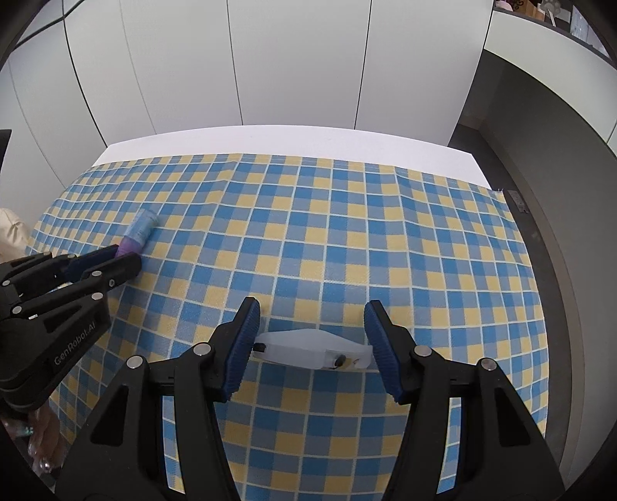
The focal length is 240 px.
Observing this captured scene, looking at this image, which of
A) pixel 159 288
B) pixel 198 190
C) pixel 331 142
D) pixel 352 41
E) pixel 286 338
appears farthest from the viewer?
pixel 352 41

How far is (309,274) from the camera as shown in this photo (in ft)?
0.510

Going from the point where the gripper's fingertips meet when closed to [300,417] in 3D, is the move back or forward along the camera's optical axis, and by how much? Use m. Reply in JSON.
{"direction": "back", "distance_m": 0.022}

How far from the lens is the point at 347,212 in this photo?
184 millimetres

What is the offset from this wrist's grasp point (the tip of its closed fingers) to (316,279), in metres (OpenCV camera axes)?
(0.003, -0.013, 0.024)

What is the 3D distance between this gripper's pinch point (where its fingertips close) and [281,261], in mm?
45

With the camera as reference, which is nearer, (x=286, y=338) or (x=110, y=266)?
(x=286, y=338)

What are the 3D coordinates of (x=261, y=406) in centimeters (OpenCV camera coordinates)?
(-2.8, 9.1, 11.0)

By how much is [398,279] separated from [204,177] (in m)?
0.190

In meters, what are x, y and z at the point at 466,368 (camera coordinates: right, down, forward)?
(0.053, 0.042, 0.060)

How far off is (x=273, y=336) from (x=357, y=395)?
0.065m

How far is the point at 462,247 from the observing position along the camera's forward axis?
0.551ft

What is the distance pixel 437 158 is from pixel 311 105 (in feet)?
2.460

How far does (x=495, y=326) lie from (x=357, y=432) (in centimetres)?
12.4

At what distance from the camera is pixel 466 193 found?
0.666 ft

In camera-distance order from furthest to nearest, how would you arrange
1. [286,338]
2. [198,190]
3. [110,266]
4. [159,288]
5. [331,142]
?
[331,142], [198,190], [159,288], [110,266], [286,338]

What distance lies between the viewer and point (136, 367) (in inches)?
2.07

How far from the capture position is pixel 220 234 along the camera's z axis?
0.562 feet

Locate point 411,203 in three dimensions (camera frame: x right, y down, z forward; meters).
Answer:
(0.087, -0.035, 0.191)

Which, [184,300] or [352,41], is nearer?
[184,300]

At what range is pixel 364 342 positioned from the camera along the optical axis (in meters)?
0.132

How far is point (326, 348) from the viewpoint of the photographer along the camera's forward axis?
0.300 ft

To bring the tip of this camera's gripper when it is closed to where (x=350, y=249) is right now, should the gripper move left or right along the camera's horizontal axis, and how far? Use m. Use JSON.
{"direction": "right", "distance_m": 0.027}

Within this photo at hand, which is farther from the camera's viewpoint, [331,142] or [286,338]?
[331,142]

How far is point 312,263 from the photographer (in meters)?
0.160

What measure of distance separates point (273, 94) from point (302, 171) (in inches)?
30.76

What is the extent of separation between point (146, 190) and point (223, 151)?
0.092 m
